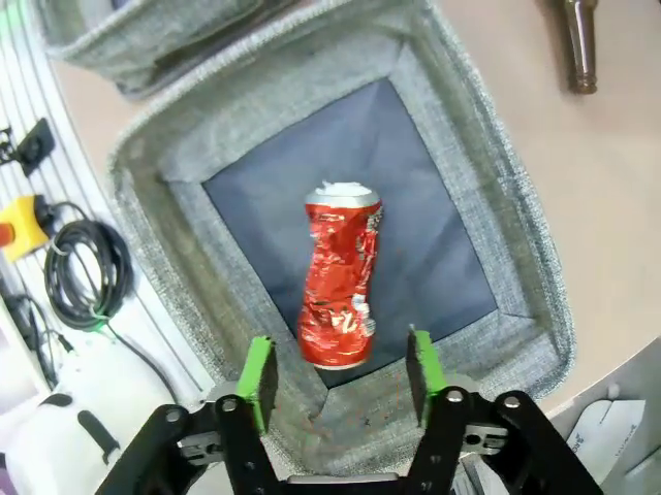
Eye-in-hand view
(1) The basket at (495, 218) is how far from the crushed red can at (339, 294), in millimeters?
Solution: 128mm
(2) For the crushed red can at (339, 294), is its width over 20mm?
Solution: Yes
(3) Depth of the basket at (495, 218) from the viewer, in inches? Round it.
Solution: 10in
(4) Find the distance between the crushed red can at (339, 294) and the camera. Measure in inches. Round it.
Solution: 9in
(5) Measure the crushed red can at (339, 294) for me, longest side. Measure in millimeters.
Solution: 123mm
